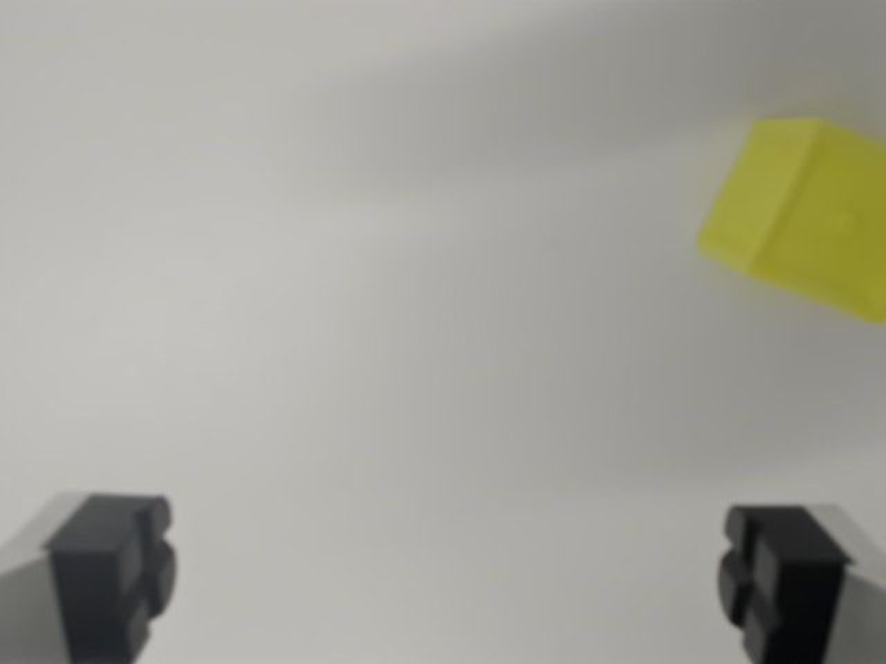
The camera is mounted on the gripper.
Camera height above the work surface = 291 millimeters
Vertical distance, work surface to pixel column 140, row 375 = 0 millimeters
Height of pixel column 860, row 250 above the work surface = 52 millimeters
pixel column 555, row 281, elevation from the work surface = 0 millimeters
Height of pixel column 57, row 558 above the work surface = 215 millimeters
